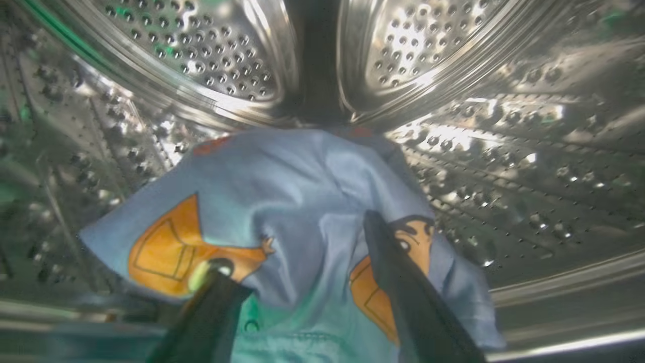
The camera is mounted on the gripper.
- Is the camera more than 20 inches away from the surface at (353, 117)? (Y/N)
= N
